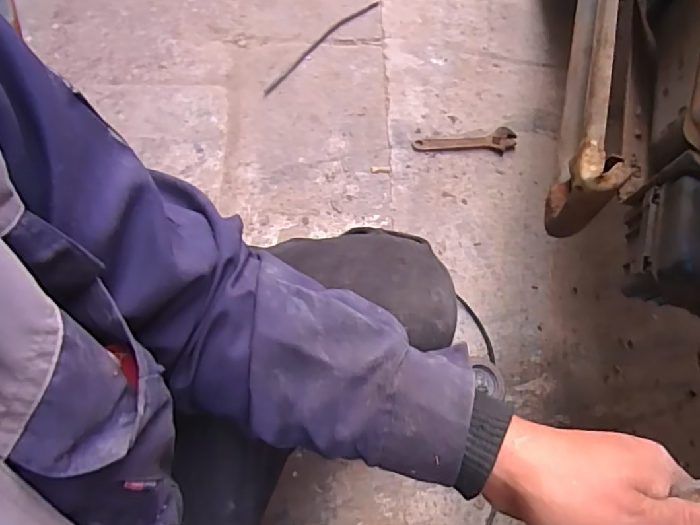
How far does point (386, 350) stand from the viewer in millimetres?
331

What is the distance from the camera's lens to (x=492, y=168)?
109.6cm

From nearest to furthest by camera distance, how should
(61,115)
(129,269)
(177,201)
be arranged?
(61,115), (129,269), (177,201)

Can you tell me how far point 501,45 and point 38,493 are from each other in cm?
129.9

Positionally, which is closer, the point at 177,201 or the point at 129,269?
the point at 129,269

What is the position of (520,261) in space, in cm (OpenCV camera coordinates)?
(34.4, -0.1, 102.1)

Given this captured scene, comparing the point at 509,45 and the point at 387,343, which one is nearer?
the point at 387,343

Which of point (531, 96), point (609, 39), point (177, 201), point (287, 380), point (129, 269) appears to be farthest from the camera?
point (531, 96)

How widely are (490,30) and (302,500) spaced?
44.38 inches

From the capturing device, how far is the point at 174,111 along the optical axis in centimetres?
108.8

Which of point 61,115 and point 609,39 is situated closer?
point 61,115

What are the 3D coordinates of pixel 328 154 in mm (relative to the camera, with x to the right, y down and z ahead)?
(-40, -218, 1050)

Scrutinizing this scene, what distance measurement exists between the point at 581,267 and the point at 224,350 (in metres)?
0.920

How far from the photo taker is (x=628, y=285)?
56.5cm

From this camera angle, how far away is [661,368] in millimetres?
976

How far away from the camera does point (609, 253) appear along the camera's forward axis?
43.63 inches

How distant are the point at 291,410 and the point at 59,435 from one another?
0.140m

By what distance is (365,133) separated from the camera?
42.08 inches

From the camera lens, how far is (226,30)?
118.9 cm

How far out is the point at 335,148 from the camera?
3.469 feet

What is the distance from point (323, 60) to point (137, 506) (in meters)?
1.042

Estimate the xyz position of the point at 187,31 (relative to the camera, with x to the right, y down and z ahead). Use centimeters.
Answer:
(-35.7, -51.3, 118.2)

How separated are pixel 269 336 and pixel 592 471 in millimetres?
204
